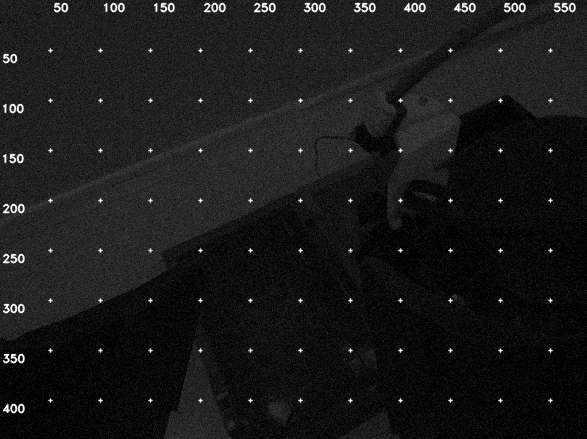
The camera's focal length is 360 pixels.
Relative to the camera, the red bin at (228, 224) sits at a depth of twenty-nine centimetres.
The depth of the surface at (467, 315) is eight centimetres.
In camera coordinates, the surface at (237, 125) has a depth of forty-six centimetres.
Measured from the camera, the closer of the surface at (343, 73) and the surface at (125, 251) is the surface at (125, 251).
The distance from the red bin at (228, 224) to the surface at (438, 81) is thirty-seven centimetres.
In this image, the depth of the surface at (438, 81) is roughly forty-eight centimetres.
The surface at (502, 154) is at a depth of fourteen centimetres.
